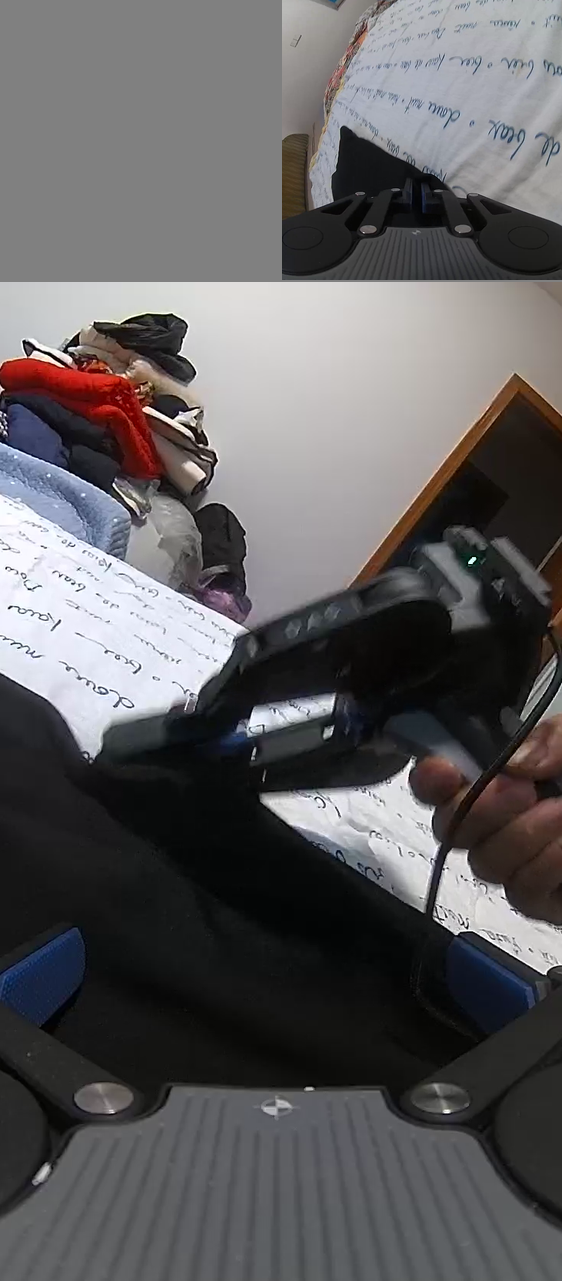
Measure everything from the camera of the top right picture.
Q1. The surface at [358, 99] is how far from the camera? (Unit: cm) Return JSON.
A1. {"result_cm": 40}

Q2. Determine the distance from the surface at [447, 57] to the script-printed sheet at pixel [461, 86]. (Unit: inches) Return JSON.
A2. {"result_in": 2}

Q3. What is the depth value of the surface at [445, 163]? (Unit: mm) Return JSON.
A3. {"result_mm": 157}

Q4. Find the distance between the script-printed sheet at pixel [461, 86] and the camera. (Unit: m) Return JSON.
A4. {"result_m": 0.16}

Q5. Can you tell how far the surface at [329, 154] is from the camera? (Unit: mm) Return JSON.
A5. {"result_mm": 475}

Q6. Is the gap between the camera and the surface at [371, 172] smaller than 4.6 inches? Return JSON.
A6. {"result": false}

